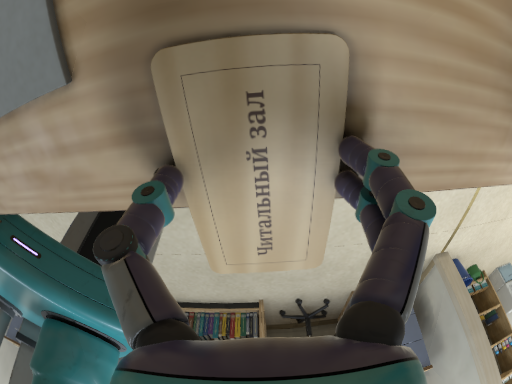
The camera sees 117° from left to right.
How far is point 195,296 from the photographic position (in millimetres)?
1945

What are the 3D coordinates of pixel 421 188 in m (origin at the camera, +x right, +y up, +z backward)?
(0.103, 0.002, -0.133)

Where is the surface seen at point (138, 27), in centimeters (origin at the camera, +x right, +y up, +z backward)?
(-4.8, 6.7, -7.9)

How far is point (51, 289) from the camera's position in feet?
0.682

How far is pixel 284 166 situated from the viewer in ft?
0.388

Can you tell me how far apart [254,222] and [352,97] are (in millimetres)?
85

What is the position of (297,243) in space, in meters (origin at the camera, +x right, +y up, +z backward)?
(0.026, -0.032, -0.155)

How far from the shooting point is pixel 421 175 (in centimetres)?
12.6

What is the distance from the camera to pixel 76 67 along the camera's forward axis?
8.5cm

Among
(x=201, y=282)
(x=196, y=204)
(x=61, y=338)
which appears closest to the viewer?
(x=196, y=204)

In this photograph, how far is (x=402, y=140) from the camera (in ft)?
0.369

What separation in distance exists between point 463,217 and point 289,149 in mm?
2014

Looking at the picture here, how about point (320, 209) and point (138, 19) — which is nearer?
point (138, 19)

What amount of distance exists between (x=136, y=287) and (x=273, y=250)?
0.107m

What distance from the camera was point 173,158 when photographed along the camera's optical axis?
0.391 feet

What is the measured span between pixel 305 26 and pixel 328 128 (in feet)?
0.149

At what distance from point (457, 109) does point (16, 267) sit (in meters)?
0.416

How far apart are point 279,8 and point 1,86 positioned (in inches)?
5.84

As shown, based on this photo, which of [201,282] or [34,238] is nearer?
[34,238]

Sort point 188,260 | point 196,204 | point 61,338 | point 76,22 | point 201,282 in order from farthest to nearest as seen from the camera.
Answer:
point 201,282 → point 188,260 → point 61,338 → point 196,204 → point 76,22

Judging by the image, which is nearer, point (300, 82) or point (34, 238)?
point (300, 82)

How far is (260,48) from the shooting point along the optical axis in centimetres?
8.4

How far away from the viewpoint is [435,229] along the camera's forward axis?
4.842 ft
